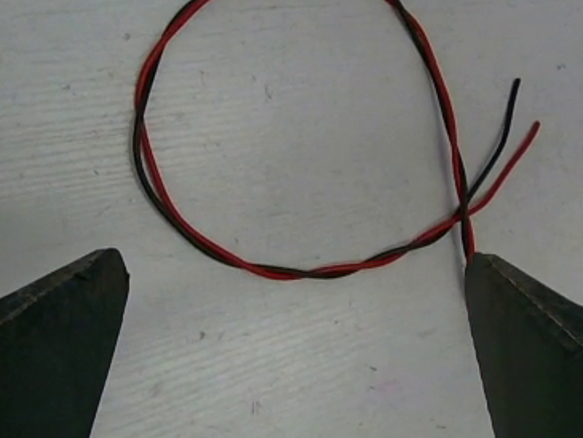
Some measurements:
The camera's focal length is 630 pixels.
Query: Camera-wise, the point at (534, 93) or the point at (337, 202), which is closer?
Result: the point at (337, 202)
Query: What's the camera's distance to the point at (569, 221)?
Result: 382 mm
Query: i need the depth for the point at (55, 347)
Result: 117 mm
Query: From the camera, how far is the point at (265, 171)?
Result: 303 mm
